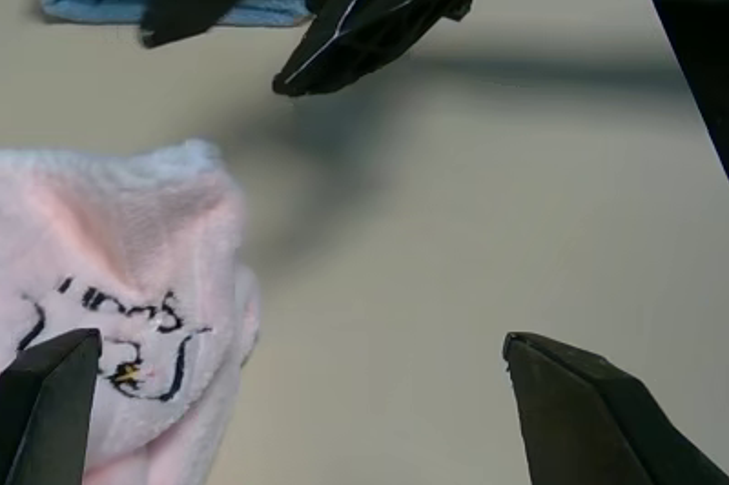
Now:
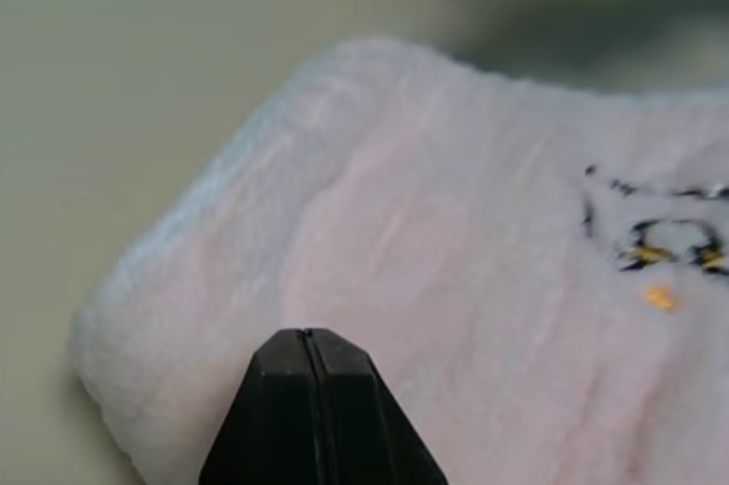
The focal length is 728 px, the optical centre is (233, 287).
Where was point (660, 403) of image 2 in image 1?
[132, 471]
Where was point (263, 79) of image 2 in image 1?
out of view
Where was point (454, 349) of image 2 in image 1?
out of view
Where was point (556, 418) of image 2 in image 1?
out of view
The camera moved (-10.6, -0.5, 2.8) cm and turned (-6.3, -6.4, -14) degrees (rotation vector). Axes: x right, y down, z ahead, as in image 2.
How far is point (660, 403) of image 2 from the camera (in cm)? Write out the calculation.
Match in image 1: (132, 471)
Lens distortion: small
With the camera's turn undone = (132, 471) rotated by (6.3, 6.4, 14) degrees = (184, 368)
Disparity in x = 184 - 660 = -476 px
Pixels from centre = 184 - 233 = -49 px
Depth = (focal length × move right - pixels from centre × move ahead) / disparity = (728 × (-10.6) - (-49) × 2.8) / (-476) = (-7716.8 - (-137.2)) / (-476) = -7579.6 / (-476) = 15.9 cm
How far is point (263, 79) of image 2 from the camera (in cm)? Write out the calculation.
Match in image 1: out of view, so can't triangulate
Depth ≈ 26.6 cm
